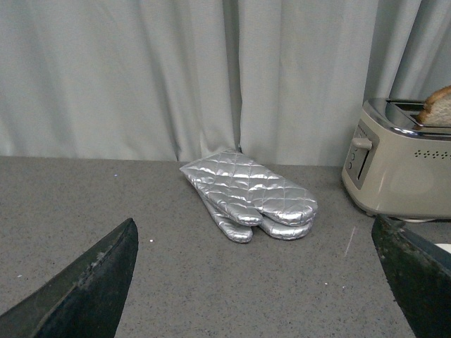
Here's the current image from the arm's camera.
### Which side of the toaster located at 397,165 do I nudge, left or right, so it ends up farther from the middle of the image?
left

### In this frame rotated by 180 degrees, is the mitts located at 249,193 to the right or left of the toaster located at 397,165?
right

